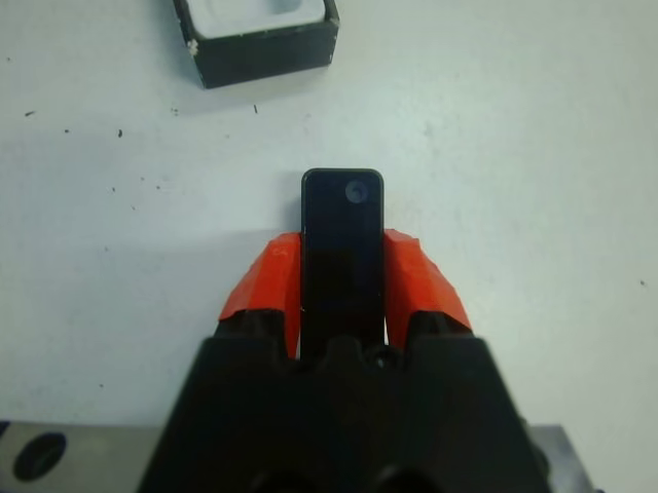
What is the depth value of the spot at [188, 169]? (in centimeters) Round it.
11 centimeters
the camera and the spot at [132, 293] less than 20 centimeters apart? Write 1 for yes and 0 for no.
1
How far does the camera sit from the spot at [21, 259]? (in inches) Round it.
4 inches
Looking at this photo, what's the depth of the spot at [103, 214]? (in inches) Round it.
4 inches
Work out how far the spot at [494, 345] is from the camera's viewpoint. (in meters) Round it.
0.13 meters
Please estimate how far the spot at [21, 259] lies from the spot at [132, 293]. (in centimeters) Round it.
4 centimeters
